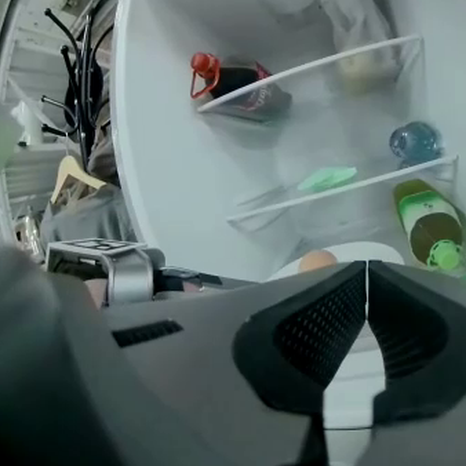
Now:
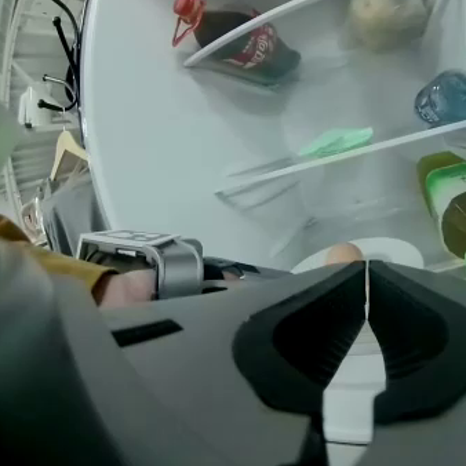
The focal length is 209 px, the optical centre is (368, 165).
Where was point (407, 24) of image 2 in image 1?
[382, 75]
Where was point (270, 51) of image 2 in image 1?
[269, 97]
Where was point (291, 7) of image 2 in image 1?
[293, 73]
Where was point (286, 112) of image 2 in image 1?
[278, 145]
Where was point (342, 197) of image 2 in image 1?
[329, 220]
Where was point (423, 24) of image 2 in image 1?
[396, 75]
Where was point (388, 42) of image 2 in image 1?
[367, 87]
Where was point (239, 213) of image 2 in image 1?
[245, 236]
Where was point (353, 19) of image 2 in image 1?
[338, 70]
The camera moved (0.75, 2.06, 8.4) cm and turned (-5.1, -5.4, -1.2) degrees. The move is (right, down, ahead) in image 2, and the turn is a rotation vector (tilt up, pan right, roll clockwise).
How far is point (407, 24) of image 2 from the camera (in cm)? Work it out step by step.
Match in image 1: (382, 75)
Lens distortion: too large to triangulate
Estimated depth ≈ 33.4 cm
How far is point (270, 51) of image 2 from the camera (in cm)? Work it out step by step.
Match in image 1: (269, 97)
Lens distortion: too large to triangulate
Estimated depth ≈ 33.8 cm
